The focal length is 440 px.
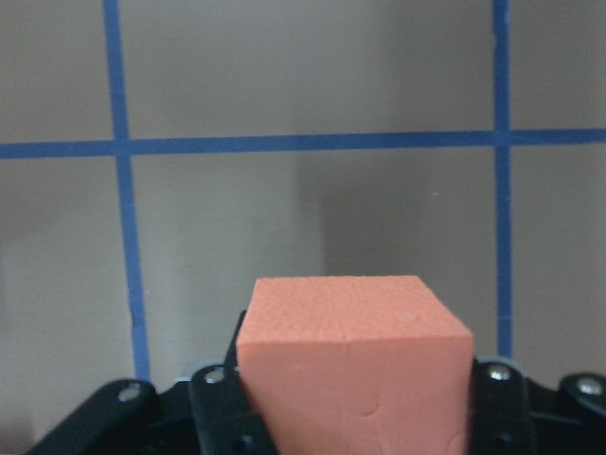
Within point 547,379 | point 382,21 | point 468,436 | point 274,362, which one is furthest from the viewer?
point 547,379

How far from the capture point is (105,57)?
27.8 centimetres

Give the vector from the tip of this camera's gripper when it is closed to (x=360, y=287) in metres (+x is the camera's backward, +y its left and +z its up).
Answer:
(0.017, -0.004, 0.019)

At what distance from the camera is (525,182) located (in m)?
0.284

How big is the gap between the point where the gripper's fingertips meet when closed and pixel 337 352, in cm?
5.0

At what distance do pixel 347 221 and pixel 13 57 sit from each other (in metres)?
0.236

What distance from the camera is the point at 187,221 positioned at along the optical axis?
28.8 centimetres

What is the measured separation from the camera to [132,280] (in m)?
0.292

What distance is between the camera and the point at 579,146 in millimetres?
281

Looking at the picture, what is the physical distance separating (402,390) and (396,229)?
0.599 feet

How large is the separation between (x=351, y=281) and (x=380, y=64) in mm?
179

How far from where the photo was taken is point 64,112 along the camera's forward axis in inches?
11.09

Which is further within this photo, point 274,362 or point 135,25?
point 135,25

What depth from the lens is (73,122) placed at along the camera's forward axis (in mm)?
282

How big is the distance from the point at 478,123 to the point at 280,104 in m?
0.126

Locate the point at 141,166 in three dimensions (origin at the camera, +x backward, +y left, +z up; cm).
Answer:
(-28.5, 10.9, 3.9)

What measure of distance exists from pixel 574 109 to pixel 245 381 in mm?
274

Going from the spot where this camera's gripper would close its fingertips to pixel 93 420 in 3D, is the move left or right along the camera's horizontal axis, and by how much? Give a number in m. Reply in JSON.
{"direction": "left", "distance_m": 0.058}

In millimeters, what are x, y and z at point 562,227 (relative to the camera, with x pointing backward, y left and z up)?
(-286, -163, -1)

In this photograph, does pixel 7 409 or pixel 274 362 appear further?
pixel 7 409

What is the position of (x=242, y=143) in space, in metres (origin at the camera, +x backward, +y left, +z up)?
(-0.283, 0.043, 0.053)

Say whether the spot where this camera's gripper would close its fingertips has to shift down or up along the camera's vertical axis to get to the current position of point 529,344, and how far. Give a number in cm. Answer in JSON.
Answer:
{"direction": "down", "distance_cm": 4.0}

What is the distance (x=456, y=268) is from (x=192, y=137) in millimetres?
190

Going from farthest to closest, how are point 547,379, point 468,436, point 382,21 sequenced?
1. point 547,379
2. point 382,21
3. point 468,436

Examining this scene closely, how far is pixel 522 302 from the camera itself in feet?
0.956

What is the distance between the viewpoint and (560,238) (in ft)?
0.941
